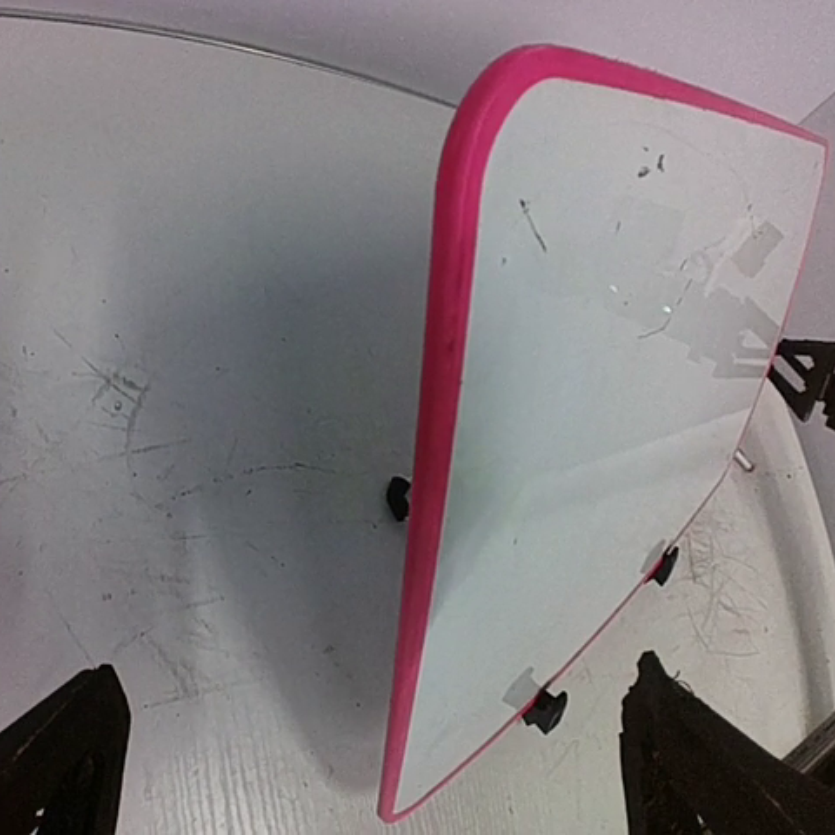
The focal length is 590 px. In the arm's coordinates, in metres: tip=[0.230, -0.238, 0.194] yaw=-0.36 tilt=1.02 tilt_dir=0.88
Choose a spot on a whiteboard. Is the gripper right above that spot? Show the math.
Whiteboard: at (625, 209)
Spot straight below the gripper: (183, 692)
Offset right in the picture ≈ 0.044 m
Offset up in the picture ≈ 0.103 m
Picture right, in the arm's axes = (cos(yaw), sin(yaw)) = (cos(-0.36), sin(-0.36)) = (0.936, -0.352)
Picture up, in the arm's axes = (-sin(yaw), cos(yaw)) = (0.352, 0.936)
Move = offset right × picture right + offset up × picture up = 0.044 × (0.936, -0.352) + 0.103 × (0.352, 0.936) = (0.077, 0.081) m
Goal = tip + move = (0.230, -0.238) + (0.077, 0.081) = (0.307, -0.157) m
Distance to move = √(0.077² + 0.081²) = 0.112 m
Lined up (within 0.02 m)? 0.112 ≥ 0.02, so no
